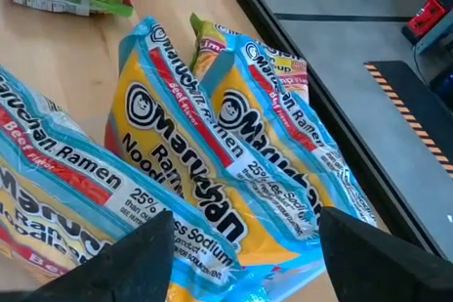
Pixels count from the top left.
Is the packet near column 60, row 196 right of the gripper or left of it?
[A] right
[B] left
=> B
